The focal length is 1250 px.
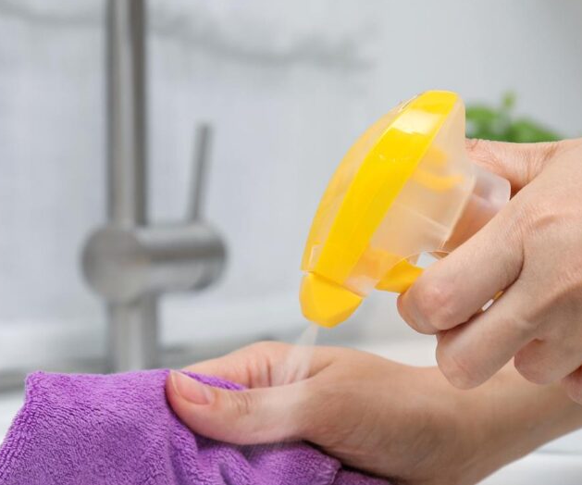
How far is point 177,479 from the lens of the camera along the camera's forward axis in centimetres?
39

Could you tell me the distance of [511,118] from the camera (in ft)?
3.35

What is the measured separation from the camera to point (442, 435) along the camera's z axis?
434mm

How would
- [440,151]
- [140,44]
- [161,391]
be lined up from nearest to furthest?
[440,151] < [161,391] < [140,44]

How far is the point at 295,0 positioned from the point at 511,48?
33 cm

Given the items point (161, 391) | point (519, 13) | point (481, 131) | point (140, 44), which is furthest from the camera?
point (519, 13)

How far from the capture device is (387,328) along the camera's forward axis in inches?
34.1

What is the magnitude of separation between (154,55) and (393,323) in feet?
0.83

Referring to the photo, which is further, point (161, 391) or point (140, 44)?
point (140, 44)

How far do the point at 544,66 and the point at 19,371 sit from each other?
2.51 feet

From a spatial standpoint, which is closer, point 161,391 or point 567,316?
point 567,316

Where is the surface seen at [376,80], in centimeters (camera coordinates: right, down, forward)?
(7, -14, 109)

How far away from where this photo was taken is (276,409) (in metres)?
0.41

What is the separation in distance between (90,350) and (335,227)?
1.68ft

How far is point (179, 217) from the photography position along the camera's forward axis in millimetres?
890

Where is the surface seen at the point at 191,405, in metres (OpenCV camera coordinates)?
(-0.03, 0.05, 0.40)

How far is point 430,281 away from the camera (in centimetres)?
34

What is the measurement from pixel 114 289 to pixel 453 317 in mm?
403

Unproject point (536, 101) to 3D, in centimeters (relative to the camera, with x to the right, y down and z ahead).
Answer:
(26, -15, 132)

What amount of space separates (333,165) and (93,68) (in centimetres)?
28

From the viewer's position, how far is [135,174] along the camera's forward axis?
0.75 m

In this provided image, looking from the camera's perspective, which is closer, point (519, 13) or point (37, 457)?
point (37, 457)

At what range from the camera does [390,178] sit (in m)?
0.32
